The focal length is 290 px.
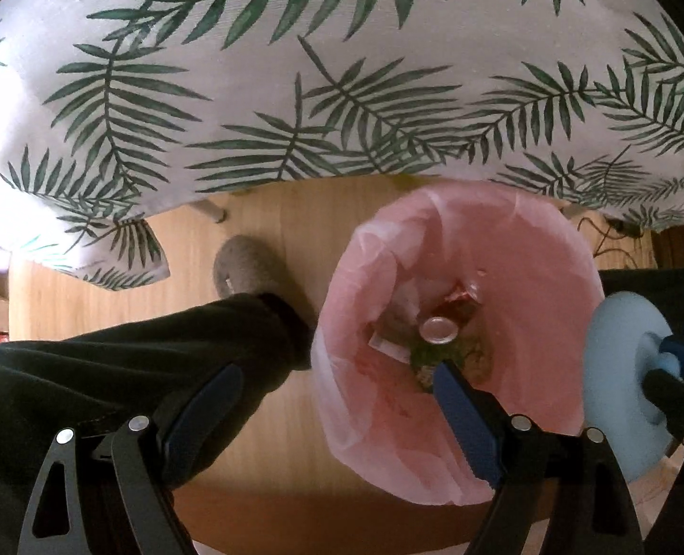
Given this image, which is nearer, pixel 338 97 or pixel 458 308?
pixel 338 97

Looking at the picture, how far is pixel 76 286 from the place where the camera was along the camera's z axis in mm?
559

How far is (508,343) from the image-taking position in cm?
36.7

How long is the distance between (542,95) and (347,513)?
68.0 cm

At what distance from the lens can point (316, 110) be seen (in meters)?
0.127

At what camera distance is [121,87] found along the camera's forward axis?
75 millimetres

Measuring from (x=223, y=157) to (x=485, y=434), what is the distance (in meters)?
0.173

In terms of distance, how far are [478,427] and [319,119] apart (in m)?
0.148

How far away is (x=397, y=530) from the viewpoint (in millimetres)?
394

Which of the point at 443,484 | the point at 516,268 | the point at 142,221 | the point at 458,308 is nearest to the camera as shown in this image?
the point at 443,484

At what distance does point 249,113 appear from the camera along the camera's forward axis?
119 millimetres

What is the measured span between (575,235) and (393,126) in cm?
22.1

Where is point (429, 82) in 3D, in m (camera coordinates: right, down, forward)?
(0.040, -0.087, 0.106)

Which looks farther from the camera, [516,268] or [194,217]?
[194,217]

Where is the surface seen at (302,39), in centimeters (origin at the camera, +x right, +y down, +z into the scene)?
(-1.3, -8.7, 7.9)

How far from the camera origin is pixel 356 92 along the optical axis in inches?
4.54

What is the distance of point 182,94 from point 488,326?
470 millimetres

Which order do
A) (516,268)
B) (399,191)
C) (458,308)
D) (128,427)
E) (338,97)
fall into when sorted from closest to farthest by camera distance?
(128,427) < (338,97) < (516,268) < (458,308) < (399,191)

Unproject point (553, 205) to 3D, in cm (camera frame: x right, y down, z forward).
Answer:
(20.7, -7.2, 22.5)

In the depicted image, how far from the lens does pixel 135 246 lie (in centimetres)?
24.7

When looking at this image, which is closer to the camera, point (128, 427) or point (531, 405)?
point (128, 427)

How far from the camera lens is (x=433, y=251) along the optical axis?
0.347 metres
